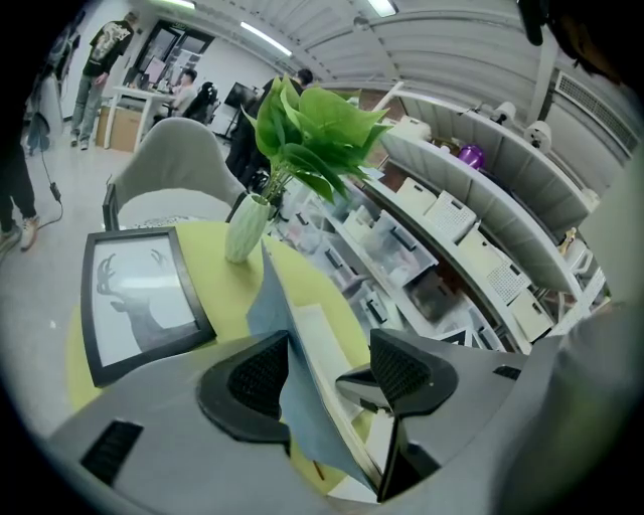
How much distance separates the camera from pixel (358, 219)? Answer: Roughly 41.6 in.
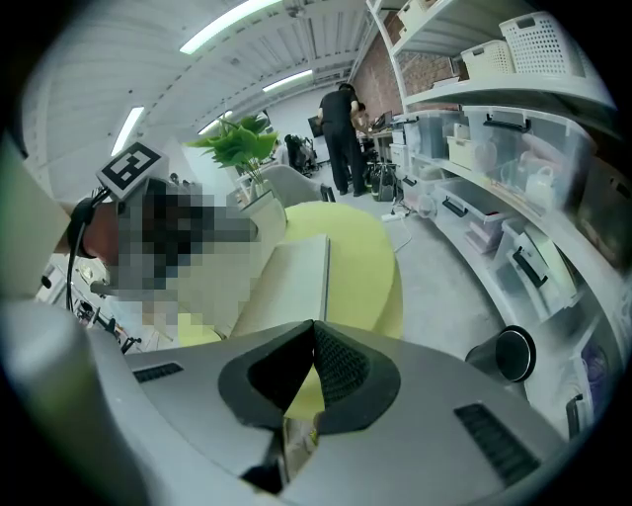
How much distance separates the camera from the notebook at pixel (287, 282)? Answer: Roughly 9.4 in.
